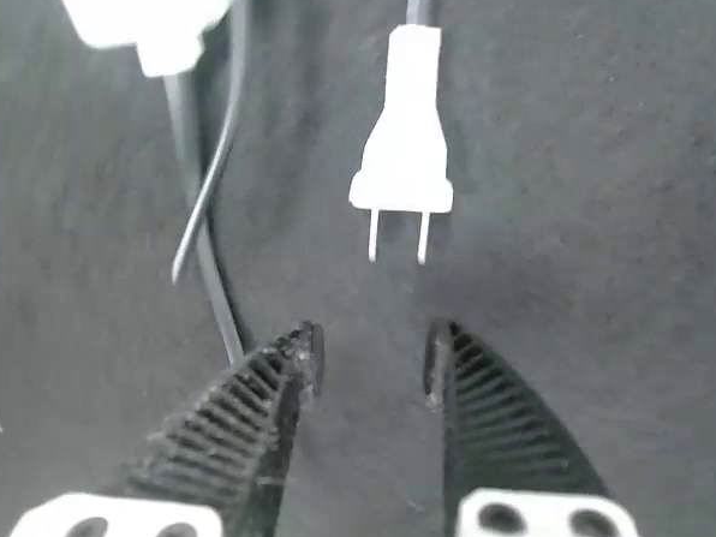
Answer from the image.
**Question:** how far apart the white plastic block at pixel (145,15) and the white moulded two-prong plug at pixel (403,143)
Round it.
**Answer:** 6 cm

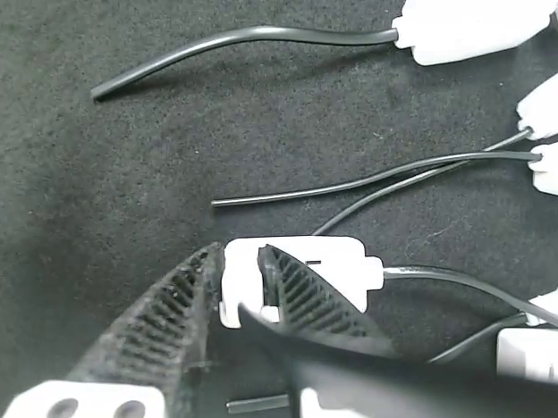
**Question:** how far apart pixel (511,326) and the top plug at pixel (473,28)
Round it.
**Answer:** 12 cm

